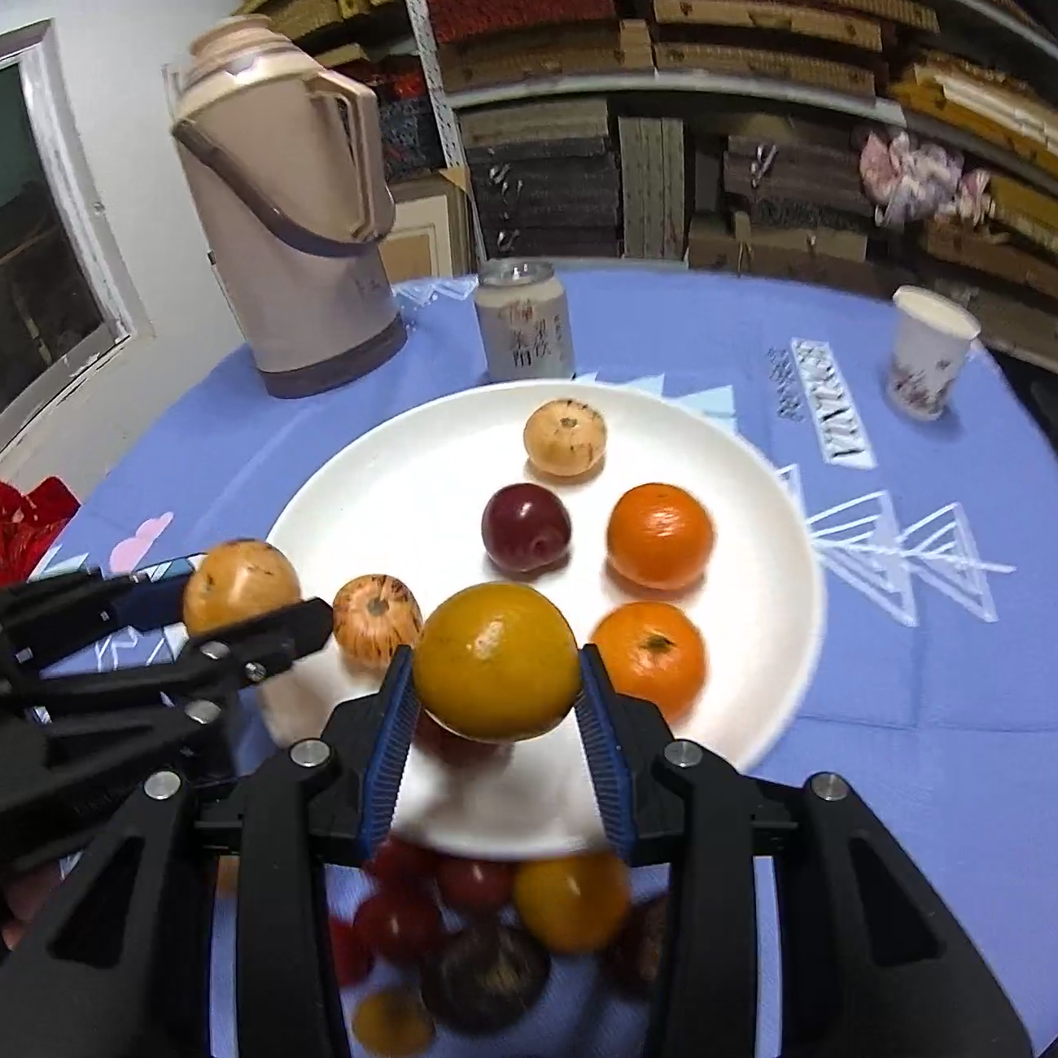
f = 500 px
Query: Trimming the image upward from its lower edge, which of the beige thermos jug or the smooth yellow-orange fruit seen at 499,660 is the first to be trimmed off?
[A] the beige thermos jug
[B] the smooth yellow-orange fruit
Result: [B]
Query: Which side of the photo is the beige thermos jug on, right or left?
[A] right
[B] left
Result: [B]
Query: Suppose the robot is aiming for the smooth yellow-orange fruit seen at 499,660 but is positioned above the beige thermos jug by mistake. To fix this, should it move right or left?
[A] left
[B] right
Result: [B]
Query: Would the beige thermos jug lead if the beige thermos jug and the smooth yellow-orange fruit seen at 499,660 got reeled in toward the camera together?
[A] yes
[B] no
Result: [B]
